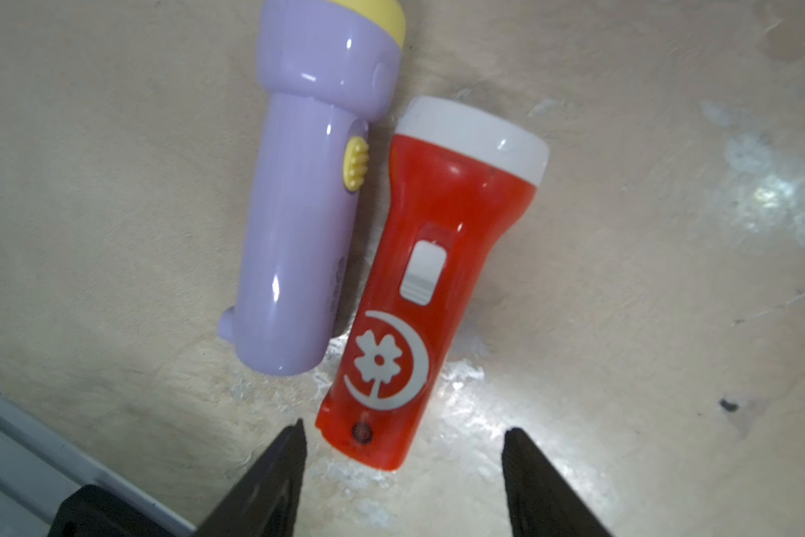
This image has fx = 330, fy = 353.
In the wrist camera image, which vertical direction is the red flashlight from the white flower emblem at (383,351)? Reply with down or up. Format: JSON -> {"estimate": "up"}
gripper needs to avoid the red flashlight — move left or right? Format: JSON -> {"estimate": "left"}
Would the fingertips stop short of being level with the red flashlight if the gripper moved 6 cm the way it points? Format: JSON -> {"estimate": false}
